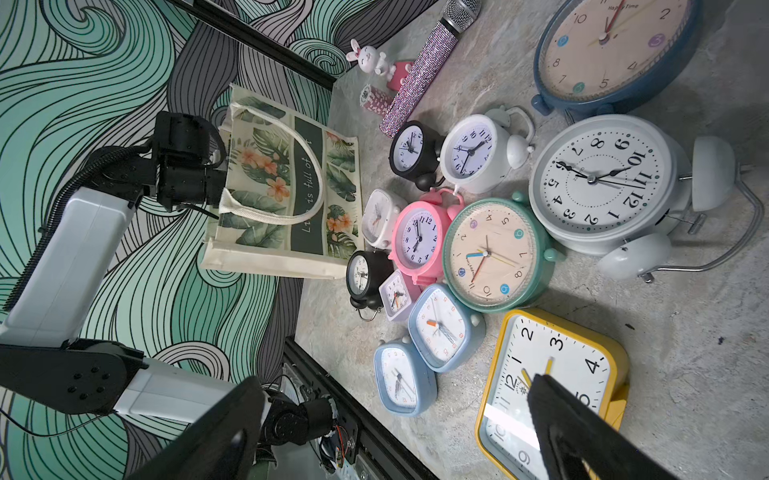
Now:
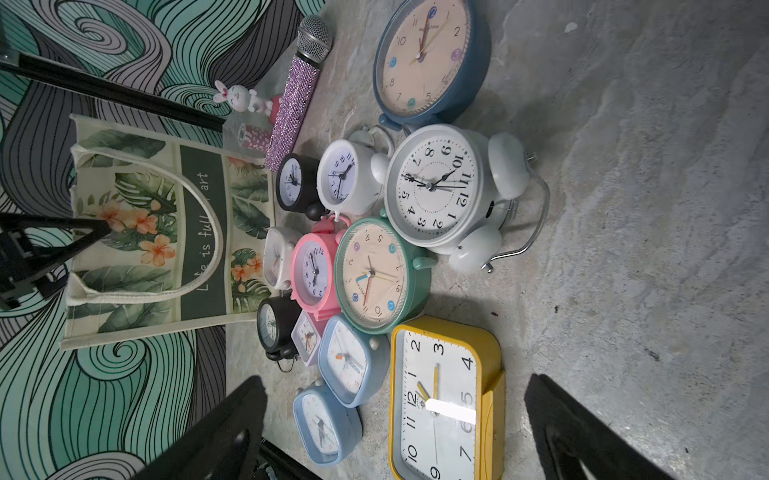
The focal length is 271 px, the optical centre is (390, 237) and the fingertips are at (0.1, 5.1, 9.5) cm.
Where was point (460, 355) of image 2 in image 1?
[585, 356]
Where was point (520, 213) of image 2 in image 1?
[701, 229]
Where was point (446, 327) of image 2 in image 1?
[567, 324]
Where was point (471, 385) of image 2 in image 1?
[592, 389]
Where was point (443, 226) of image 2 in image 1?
[598, 223]
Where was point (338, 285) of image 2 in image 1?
[445, 256]
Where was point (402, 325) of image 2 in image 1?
[518, 311]
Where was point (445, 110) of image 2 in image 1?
[623, 101]
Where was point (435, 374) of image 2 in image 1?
[547, 367]
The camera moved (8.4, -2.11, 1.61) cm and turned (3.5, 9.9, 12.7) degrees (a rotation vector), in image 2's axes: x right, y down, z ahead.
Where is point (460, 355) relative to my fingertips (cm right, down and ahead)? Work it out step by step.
Match in image 1: (585, 356)
Lens distortion: small
With the camera's turn undone = (585, 356) rotated by (-3.5, -9.9, -12.7) degrees = (545, 325)
Disparity in x = 545 − 460 = 85 px
Pixels from centre = 545 − 390 = 155 px
Depth = (focal length × move right − pixels from centre × move ahead) ÷ disparity = (271 × 8.4 − 155 × 1.61) ÷ 85 = (2276.4 − 249.55) ÷ 85 = 2026.85 ÷ 85 = 23.8 cm
Right of the camera ≈ 6.2 cm
Down from the camera ≈ 9.8 cm
From the fingertips = (right, down, depth) − fingertips = (6.2, 9.8, 23.8) − (0.1, 5.1, 9.5) = (6.1, 4.7, 14.3) cm
Between the fingers? no
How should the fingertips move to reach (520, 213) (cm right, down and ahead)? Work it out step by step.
Match in image 1: (701, 229)
Lens distortion: small
With the camera's turn undone = (701, 229) rotated by (-3.5, -9.9, -12.7) degrees = (603, 193)
Disparity in x = 603 − 520 = 83 px
Pixels from centre = 603 − 390 = 213 px
Depth = (focal length × move right − pixels from centre × move ahead) ÷ disparity = (271 × 8.4 − 213 × 1.61) ÷ 83 = (2276.4 − 342.93) ÷ 83 = 1933.47 ÷ 83 = 23.3 cm
Right of the camera ≈ 11.2 cm
Down from the camera ≈ -1.9 cm
From the fingertips = (right, down, depth) − fingertips = (11.2, -1.9, 23.3) − (0.1, 5.1, 9.5) = (11.1, -7.0, 13.8) cm
Between the fingers? no
